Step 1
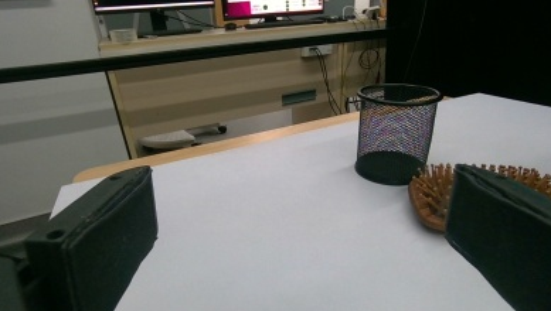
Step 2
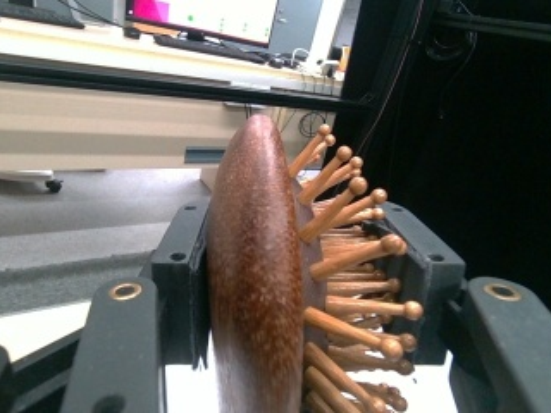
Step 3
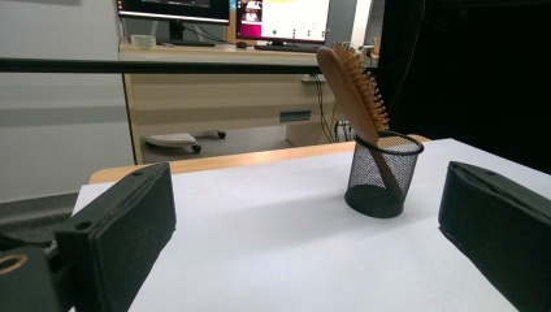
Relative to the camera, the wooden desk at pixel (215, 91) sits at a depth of one hundred forty-six centimetres.
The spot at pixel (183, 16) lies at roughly one hundred sixty-one centimetres from the camera.
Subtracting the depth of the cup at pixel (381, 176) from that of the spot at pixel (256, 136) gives two hundred two centimetres.
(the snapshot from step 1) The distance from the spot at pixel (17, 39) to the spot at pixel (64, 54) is fourteen centimetres.
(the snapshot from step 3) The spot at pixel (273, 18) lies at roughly one hundred seventy-five centimetres from the camera.
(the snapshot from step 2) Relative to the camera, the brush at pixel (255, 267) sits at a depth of seven centimetres.
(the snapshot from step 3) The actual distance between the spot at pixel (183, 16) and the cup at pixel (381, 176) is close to one hundred sixty-four centimetres.
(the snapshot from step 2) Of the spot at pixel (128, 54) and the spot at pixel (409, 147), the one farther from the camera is the spot at pixel (409, 147).
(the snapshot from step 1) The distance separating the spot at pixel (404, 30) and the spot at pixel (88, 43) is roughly one hundred thirty-five centimetres.
